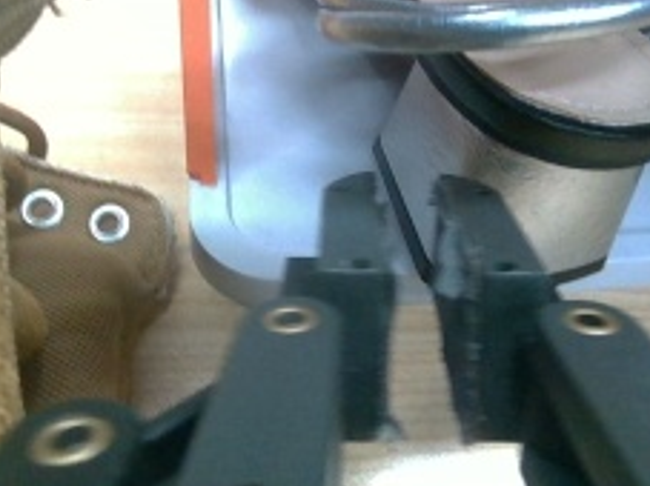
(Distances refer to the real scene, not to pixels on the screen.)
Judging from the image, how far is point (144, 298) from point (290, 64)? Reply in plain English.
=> A string stretched from point (144, 298) to point (290, 64) would measure 3.6 inches.
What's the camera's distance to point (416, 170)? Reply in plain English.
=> The range from the camera to point (416, 170) is 5.3 inches.
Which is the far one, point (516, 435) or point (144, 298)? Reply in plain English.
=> As for point (516, 435) and point (144, 298), the farther away is point (144, 298).
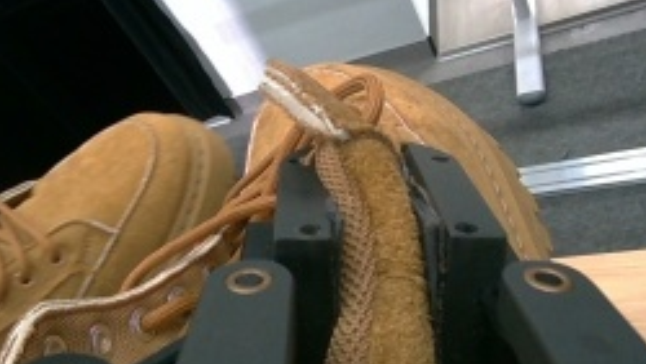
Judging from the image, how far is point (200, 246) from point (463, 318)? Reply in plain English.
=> A string stretched from point (200, 246) to point (463, 318) would measure 4.3 inches.
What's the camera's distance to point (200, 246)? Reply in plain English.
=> The range from the camera to point (200, 246) is 6.9 inches.
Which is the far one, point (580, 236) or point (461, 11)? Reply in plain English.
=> As for point (580, 236) and point (461, 11), the farther away is point (461, 11).
